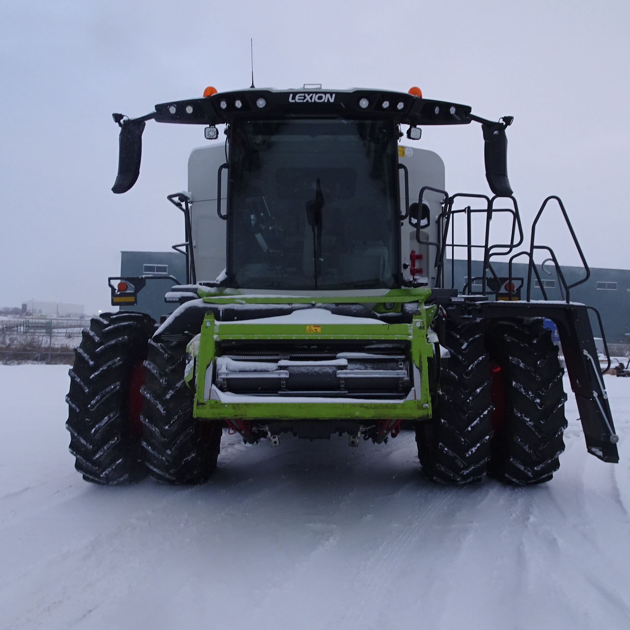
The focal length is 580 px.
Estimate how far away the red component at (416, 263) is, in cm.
690.0
